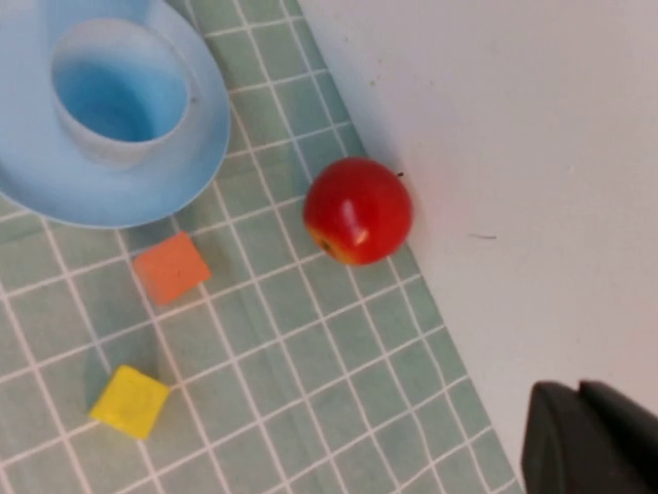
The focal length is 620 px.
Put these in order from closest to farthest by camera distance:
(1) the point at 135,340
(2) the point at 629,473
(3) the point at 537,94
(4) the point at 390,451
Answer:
1. (2) the point at 629,473
2. (3) the point at 537,94
3. (1) the point at 135,340
4. (4) the point at 390,451

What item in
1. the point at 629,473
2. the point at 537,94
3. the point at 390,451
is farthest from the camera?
the point at 390,451

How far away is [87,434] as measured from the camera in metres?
0.40

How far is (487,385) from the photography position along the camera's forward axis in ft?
1.68

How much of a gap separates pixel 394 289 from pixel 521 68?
8.39 inches

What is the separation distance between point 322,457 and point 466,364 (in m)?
0.15

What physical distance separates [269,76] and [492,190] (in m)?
0.20

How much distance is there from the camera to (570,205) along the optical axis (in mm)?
383

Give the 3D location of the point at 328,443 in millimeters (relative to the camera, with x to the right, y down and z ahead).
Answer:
(6, 144, 475)

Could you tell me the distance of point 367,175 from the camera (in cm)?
46.2

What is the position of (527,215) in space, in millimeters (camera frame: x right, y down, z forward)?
(137, -26, 413)

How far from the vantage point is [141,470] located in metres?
0.41

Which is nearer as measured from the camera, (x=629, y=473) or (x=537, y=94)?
(x=629, y=473)

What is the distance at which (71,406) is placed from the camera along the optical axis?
40.2cm

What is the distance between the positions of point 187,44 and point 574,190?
0.30 metres

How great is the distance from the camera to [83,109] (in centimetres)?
41.9

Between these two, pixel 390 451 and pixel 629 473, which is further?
pixel 390 451

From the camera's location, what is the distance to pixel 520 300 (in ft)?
1.46

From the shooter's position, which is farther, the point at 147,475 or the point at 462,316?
the point at 462,316

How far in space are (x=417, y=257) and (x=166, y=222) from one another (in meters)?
0.21

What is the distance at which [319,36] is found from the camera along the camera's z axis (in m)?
0.53

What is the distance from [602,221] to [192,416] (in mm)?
294

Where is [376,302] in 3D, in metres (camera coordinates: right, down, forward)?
(0.046, 0.040, 0.514)
